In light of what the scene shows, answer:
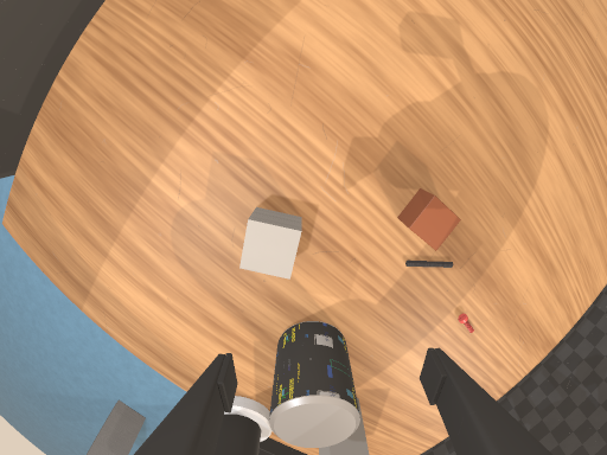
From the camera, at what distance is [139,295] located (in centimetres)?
29.7

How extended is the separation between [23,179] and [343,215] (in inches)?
14.91

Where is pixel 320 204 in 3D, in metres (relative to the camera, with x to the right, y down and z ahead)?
(0.015, -0.020, 0.268)

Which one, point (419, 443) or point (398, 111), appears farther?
point (419, 443)

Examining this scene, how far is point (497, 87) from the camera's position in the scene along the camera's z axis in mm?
233

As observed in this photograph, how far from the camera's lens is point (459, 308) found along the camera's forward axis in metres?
0.302

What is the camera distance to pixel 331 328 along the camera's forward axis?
29.3 cm

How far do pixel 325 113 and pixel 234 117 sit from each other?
0.078 meters

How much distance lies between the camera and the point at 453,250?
0.924ft

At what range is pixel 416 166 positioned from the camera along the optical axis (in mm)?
258

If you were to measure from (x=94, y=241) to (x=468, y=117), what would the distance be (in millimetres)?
401

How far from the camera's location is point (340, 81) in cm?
23.7

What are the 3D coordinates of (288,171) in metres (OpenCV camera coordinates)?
(-0.013, -0.048, 0.260)

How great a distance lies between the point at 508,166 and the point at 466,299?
149mm

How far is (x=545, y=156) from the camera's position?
25.2 cm

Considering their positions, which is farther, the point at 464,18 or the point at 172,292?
the point at 172,292

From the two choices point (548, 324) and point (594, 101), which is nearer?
point (594, 101)
